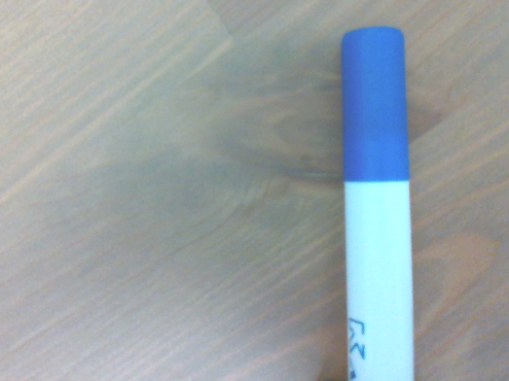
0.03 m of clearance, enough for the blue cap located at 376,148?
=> yes
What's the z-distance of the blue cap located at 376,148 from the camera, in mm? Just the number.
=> 134
